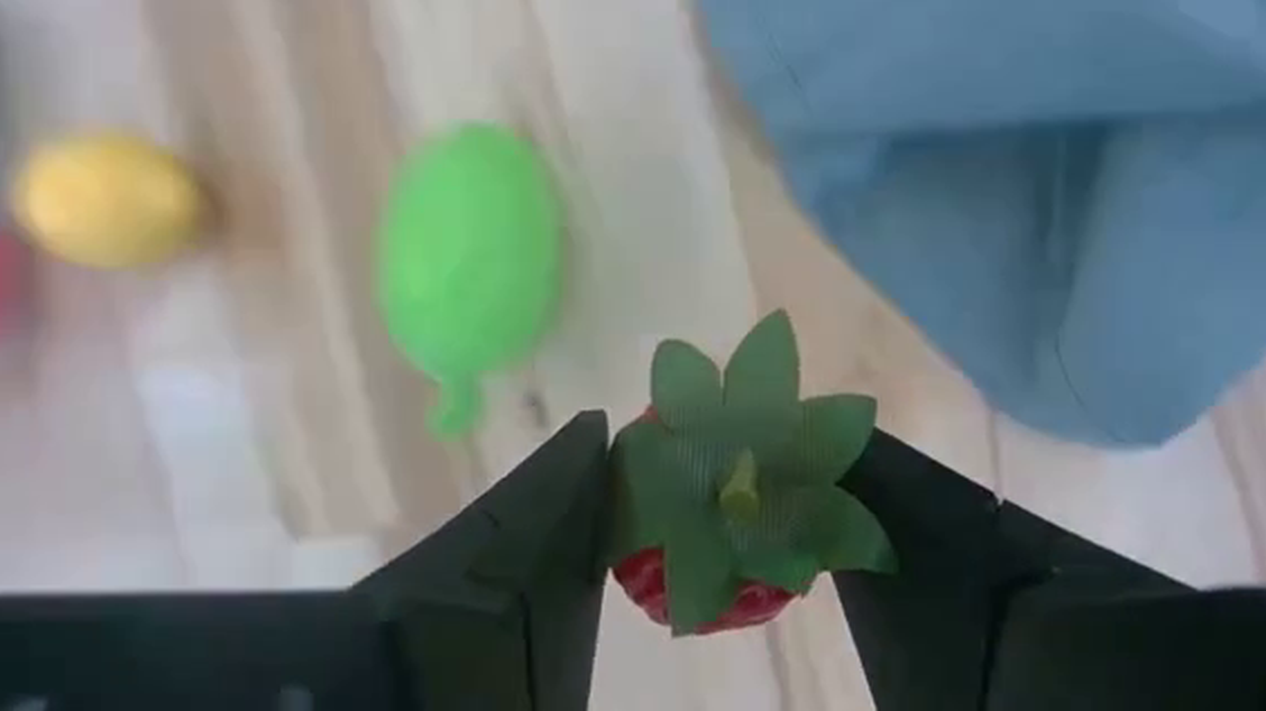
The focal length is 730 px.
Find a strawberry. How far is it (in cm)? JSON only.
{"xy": [737, 516], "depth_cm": 8.5}
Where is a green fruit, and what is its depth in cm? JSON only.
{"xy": [468, 254], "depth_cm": 18.0}
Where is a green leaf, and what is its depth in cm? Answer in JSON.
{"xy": [687, 393], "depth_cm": 9.2}
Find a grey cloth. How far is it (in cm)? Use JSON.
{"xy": [1047, 79], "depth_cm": 14.4}
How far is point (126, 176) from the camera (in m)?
0.208
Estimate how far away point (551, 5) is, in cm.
21.4
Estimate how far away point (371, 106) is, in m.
0.228
